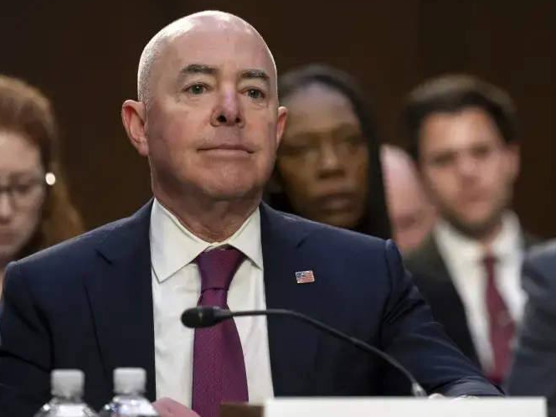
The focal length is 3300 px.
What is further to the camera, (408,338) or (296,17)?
(296,17)

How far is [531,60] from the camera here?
14139 millimetres

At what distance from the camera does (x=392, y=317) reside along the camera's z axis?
5888mm

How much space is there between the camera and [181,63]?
564cm

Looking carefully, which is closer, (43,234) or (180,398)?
(180,398)

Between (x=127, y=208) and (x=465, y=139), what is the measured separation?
2.84m

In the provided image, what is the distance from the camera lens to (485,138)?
1133cm

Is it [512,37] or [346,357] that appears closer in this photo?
[346,357]

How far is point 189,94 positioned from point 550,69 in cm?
863

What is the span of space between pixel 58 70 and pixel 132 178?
55cm

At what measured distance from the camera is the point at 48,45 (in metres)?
13.7

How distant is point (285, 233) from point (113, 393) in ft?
1.93

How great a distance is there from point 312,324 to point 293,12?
929 cm

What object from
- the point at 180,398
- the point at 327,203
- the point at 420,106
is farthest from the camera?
the point at 420,106

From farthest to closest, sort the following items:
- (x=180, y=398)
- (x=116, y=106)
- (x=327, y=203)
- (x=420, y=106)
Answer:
(x=116, y=106) → (x=420, y=106) → (x=327, y=203) → (x=180, y=398)

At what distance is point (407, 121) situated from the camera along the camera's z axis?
38.4 feet

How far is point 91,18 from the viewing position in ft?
45.2

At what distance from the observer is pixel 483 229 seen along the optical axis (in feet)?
37.1

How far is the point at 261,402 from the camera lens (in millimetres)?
4240

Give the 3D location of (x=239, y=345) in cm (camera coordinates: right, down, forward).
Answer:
(-6, 23, 551)

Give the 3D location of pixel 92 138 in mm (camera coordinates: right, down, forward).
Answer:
(-774, -292, 13794)

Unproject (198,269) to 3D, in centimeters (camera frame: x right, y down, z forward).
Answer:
(-14, 10, 570)

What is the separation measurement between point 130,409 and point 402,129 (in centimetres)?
796
